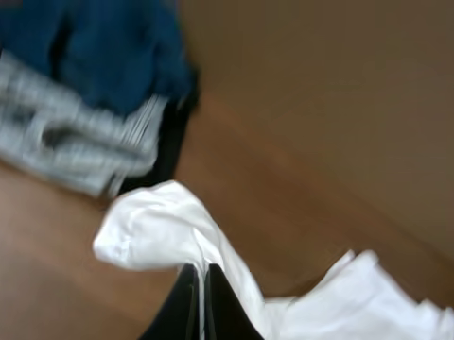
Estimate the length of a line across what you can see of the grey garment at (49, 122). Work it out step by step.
Actual size ≈ 10.8 cm
Edges: (35, 173), (60, 85)
Apparent size = √((60 − 35)² + (173 − 85)²) = 91 px
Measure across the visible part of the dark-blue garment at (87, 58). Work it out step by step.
Actual size ≈ 19.6 cm
Edges: (18, 58), (184, 58)
Apparent size = 184 − 18 = 166 px
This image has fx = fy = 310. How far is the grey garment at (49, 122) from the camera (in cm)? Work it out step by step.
Depth = focal length × actual size / apparent size = 310 × 10.8 / 91 = 36.8 cm
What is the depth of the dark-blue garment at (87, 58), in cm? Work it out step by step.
Depth = focal length × actual size / apparent size = 310 × 19.6 / 166 = 36.6 cm
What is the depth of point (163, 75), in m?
0.403
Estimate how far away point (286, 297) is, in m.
0.437
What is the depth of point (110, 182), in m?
0.371
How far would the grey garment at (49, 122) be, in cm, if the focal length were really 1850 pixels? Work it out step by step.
Depth = focal length × actual size / apparent size = 1850 × 10.8 / 91 = 219.6 cm
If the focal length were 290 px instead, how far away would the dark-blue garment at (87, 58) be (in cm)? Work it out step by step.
Depth = focal length × actual size / apparent size = 290 × 19.6 / 166 = 34.2 cm
